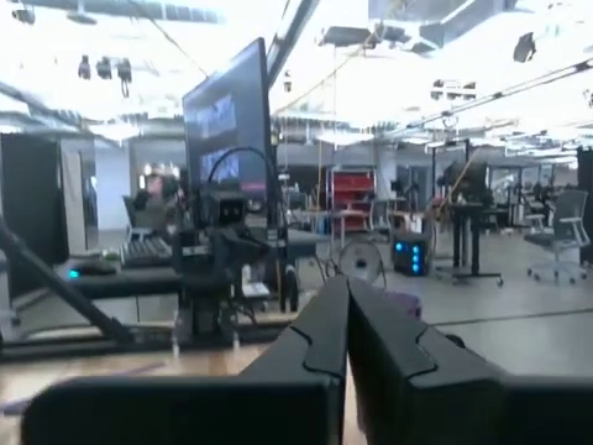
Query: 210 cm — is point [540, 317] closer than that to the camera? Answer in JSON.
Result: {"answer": false}
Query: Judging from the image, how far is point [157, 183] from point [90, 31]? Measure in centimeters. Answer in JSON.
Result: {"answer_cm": 175}
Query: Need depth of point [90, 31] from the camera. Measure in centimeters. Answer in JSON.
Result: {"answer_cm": 434}
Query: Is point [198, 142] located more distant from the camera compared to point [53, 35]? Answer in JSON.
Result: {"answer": false}
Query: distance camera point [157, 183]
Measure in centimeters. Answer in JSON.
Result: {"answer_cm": 467}
